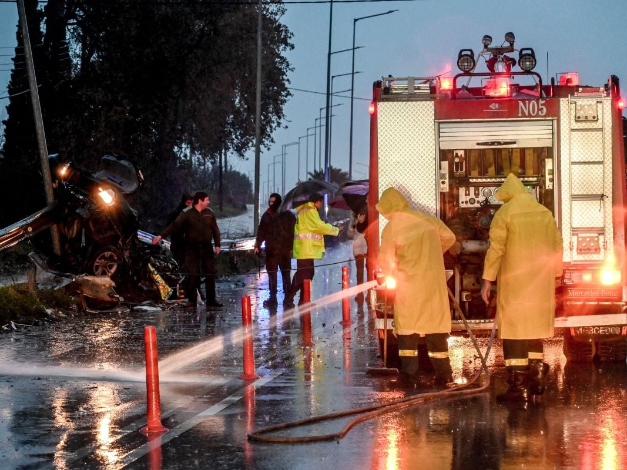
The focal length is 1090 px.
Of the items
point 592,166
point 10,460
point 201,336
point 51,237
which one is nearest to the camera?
point 10,460

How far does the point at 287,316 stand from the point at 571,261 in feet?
22.6

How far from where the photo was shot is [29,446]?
7.43 metres

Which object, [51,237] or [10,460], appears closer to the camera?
[10,460]

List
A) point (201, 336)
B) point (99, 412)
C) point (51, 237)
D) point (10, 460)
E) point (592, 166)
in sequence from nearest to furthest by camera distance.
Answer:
point (10, 460) → point (99, 412) → point (592, 166) → point (201, 336) → point (51, 237)

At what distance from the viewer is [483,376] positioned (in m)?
10.4

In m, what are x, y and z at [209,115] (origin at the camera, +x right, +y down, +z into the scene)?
(-3.38, -3.89, 35.59)

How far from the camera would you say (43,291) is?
665 inches

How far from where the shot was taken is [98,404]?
9.11 metres

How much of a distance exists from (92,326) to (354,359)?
16.7 feet

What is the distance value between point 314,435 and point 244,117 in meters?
31.6

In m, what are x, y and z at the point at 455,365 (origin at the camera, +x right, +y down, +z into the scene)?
(1.46, 1.35, 11.30)

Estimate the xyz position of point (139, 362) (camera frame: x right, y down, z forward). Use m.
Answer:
(-1.88, 1.38, 11.82)

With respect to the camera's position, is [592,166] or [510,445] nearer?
[510,445]

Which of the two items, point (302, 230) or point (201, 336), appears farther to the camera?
point (302, 230)

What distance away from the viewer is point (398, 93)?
11173 millimetres

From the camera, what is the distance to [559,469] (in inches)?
257

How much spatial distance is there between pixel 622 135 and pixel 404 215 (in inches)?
96.7

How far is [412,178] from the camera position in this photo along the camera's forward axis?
11.1 metres

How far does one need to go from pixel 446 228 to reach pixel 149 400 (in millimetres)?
3671

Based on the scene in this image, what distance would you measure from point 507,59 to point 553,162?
2.16m

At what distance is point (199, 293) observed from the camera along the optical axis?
19574 mm

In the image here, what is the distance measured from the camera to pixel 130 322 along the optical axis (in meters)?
16.0
